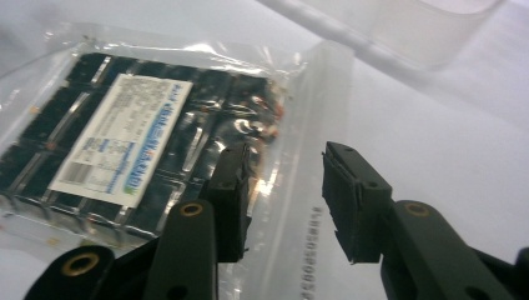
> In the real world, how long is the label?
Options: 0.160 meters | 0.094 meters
0.094 meters
